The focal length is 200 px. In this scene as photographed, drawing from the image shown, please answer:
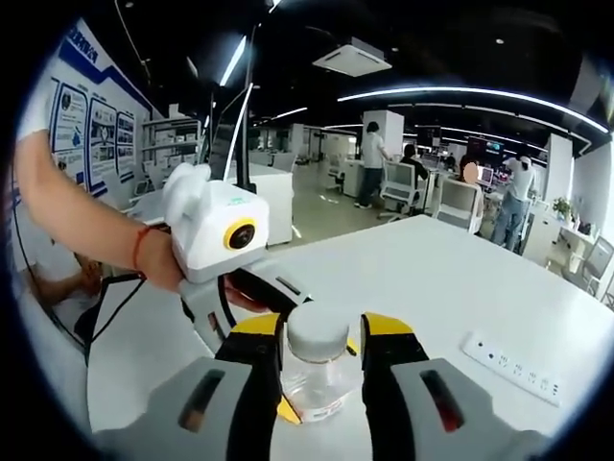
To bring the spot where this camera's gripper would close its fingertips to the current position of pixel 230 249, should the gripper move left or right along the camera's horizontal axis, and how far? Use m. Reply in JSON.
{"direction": "left", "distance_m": 0.072}

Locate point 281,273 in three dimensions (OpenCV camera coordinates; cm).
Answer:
(-3.4, 4.6, 18.0)

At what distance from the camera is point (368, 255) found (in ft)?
1.686

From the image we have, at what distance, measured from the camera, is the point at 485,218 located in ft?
7.565

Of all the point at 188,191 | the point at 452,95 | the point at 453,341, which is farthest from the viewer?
the point at 452,95

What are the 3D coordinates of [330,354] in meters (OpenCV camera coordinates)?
(0.007, 0.070, 0.092)

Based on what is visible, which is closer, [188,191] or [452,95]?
[188,191]

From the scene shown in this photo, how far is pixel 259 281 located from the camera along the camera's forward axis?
0.166m

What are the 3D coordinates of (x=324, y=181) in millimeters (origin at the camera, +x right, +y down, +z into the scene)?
(153, -988, 4645)

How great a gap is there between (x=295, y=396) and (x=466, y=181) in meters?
2.108

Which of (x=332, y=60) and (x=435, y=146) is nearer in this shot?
(x=332, y=60)

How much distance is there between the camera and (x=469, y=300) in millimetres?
326

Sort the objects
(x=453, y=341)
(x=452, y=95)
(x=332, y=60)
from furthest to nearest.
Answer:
(x=452, y=95) → (x=332, y=60) → (x=453, y=341)

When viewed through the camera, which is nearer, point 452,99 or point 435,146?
point 435,146

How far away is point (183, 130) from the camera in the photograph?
127.08 inches

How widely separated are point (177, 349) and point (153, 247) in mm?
174

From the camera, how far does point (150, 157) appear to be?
2.927 metres

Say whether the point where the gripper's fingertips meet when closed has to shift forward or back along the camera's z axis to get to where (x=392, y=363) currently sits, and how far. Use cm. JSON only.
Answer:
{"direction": "back", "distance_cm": 6.8}

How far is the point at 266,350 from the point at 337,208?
3402 mm

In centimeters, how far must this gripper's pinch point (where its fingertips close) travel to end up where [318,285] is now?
27.3

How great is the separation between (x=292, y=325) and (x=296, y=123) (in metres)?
5.328

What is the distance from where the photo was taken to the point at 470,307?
30.4cm

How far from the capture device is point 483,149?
214.2 centimetres

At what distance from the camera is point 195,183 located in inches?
4.52

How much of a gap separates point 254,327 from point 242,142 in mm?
476

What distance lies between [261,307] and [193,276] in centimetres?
8.9

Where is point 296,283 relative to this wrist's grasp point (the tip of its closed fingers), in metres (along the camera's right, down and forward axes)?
(-0.031, 0.000, 0.052)
